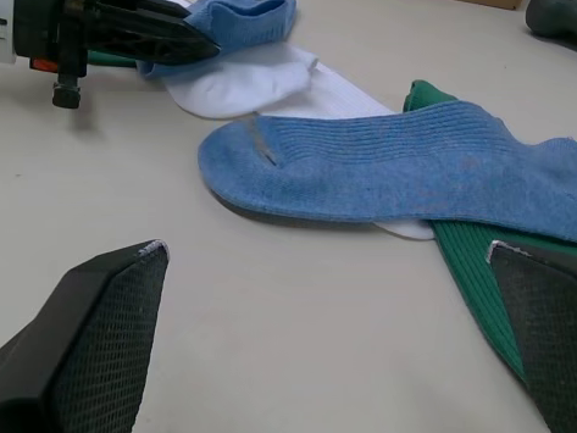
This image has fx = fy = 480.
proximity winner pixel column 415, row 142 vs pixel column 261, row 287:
Pixel column 261, row 287.
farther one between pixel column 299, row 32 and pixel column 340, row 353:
Pixel column 299, row 32.
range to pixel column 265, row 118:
0.263m.
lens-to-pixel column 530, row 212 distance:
0.231m.
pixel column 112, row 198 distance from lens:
0.210m.
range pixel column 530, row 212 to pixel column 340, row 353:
0.128m.
